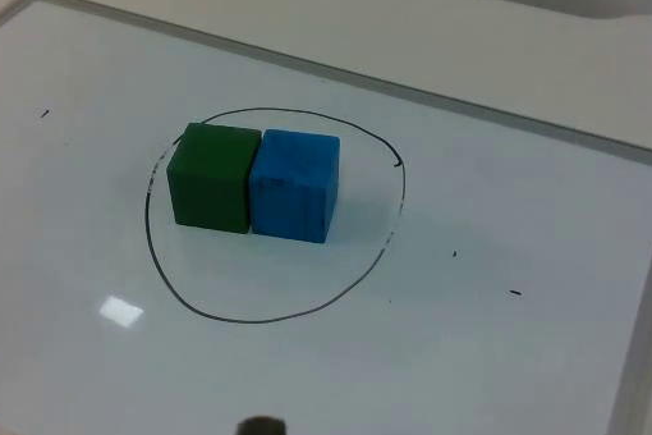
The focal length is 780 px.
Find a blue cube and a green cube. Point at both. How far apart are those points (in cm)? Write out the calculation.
Blue cube: at (295, 168), depth ≈ 47.2 cm
Green cube: at (207, 169), depth ≈ 47.6 cm
Difference across the image ≈ 5.4 cm
Depth difference = 47.6 - 47.2 = 0.4 cm
Distance = √(difference across the image² + depth difference²) = √(5.4² + 0.4²) = 5.4 cm
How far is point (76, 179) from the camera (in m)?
0.552
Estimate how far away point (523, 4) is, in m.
0.743
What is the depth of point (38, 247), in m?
0.509
